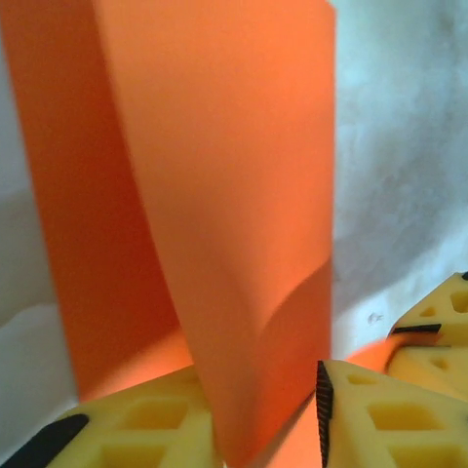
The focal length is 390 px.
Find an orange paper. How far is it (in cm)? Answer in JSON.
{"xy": [122, 331], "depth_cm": 9.6}
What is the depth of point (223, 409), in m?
0.075
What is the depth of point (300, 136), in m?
0.126
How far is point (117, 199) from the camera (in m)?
0.089
